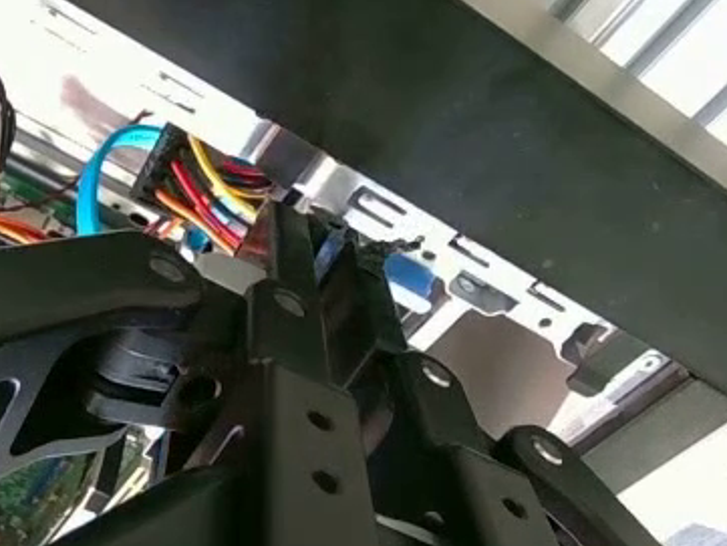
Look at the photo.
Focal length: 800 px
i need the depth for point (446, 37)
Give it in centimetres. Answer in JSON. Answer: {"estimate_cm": 14.1}
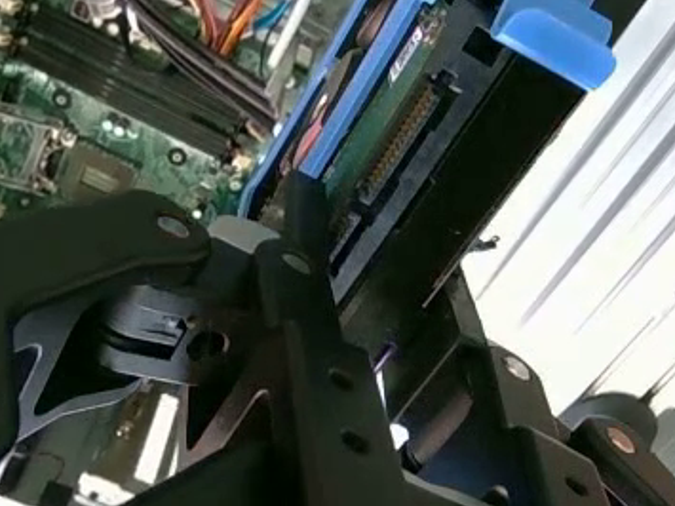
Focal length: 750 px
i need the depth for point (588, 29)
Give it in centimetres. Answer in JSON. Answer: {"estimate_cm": 11.4}
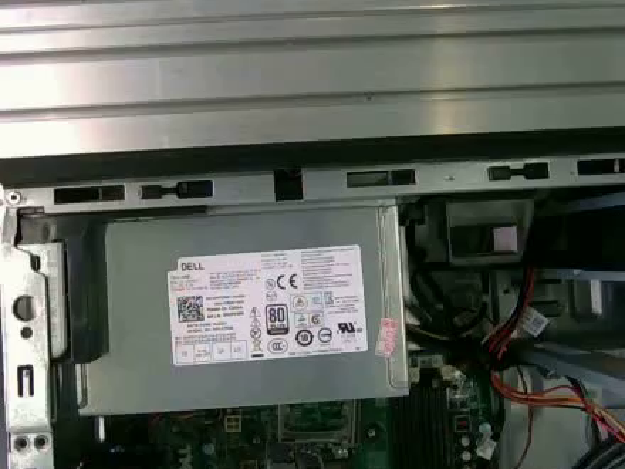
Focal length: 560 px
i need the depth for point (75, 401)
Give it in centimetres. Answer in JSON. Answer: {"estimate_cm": 21.0}
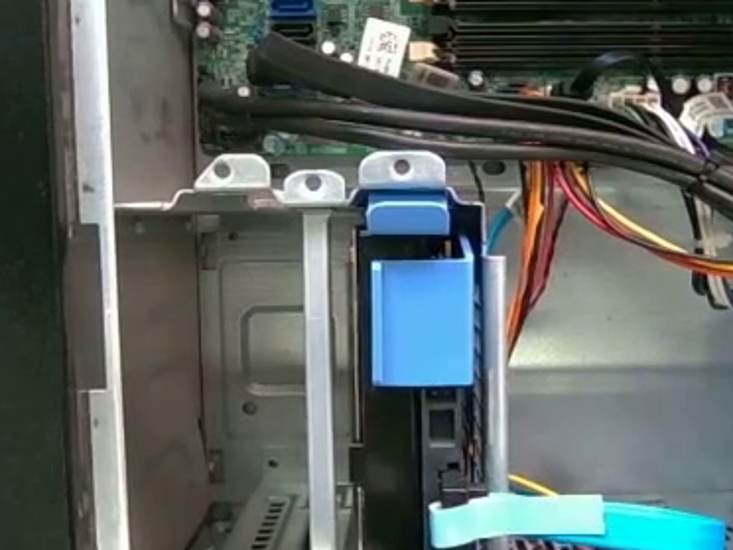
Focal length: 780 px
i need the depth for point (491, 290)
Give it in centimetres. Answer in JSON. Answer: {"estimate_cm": 16.9}
